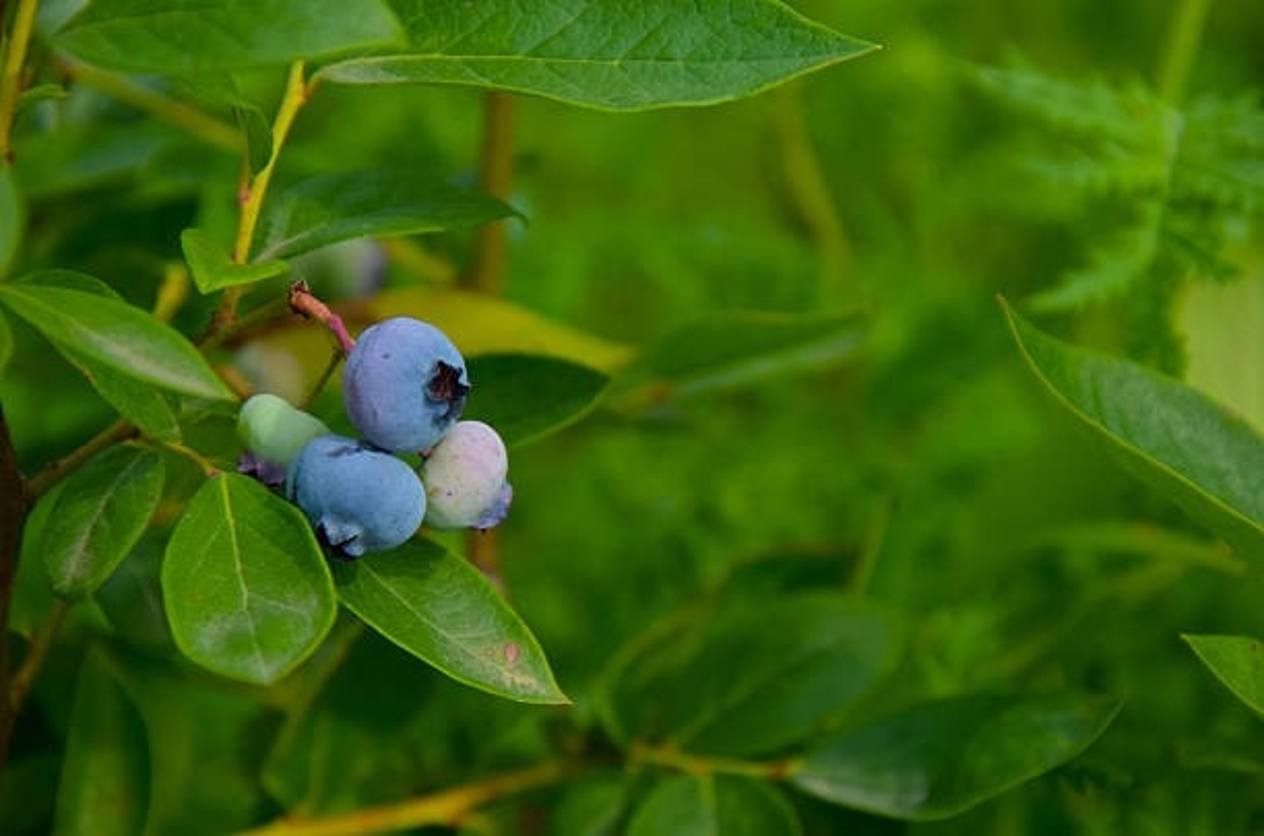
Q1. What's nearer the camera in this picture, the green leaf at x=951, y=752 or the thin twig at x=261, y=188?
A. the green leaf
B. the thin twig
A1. B.

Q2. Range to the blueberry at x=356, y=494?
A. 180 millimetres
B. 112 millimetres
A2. A.

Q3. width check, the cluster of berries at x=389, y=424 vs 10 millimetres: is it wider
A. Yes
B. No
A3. A.

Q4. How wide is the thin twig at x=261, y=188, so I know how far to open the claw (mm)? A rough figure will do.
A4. 2 millimetres

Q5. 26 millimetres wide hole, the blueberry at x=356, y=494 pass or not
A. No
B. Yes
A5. B.

